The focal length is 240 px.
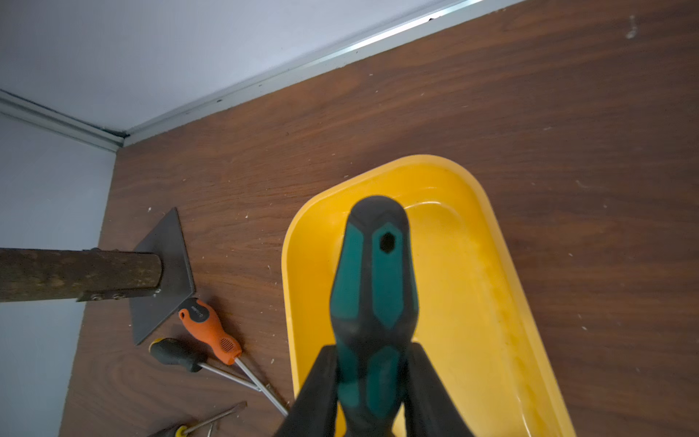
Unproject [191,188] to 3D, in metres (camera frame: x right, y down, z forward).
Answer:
(-0.278, -0.048, 0.399)

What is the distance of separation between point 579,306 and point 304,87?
36.7 cm

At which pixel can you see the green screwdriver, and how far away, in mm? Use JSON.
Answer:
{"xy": [374, 283], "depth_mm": 71}

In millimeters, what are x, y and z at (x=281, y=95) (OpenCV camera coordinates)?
(-117, -169, 356)

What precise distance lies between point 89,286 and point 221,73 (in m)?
0.31

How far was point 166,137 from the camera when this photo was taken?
1.526 feet

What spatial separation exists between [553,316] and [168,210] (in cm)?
52.7

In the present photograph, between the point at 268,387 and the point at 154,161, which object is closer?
the point at 268,387

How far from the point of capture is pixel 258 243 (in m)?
0.32

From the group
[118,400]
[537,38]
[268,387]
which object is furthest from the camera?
[118,400]

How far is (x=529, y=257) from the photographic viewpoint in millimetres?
193

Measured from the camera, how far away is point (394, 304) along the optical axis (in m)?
0.07

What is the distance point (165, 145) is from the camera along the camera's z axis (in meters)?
0.46

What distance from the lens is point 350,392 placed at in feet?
0.25

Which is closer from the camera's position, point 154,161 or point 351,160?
point 351,160

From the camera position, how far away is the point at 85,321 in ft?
1.50

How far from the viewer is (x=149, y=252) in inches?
14.95

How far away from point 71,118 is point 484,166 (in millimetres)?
726
